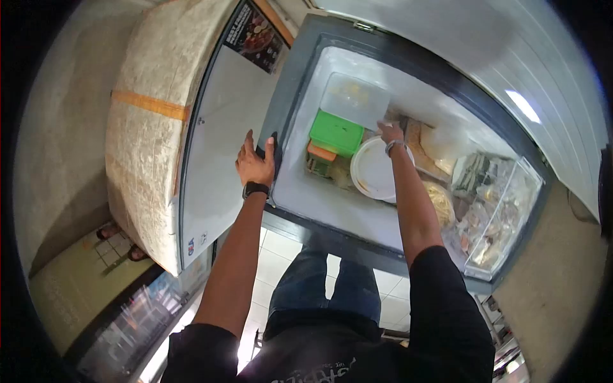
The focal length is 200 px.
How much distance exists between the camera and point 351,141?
0.765 metres

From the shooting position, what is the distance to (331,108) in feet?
2.194

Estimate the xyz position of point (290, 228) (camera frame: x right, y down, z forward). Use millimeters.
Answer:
(-68, 102, 552)

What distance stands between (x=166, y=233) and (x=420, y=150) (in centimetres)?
115.9

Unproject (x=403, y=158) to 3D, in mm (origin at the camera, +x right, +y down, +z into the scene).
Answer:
(241, -92, 484)

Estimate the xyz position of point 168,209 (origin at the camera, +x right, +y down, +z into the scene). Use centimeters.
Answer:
(-47.0, 5.5, 50.4)

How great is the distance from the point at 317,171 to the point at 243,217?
605 millimetres

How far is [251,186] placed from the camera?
0.471m

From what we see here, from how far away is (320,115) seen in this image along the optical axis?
70.8 centimetres

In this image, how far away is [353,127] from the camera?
2.320 ft

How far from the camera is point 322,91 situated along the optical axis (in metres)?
0.646

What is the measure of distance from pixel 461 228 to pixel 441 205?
0.487ft

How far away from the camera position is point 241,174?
475 millimetres

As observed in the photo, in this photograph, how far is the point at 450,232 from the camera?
698 mm

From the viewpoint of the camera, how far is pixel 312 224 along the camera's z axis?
21.58 inches
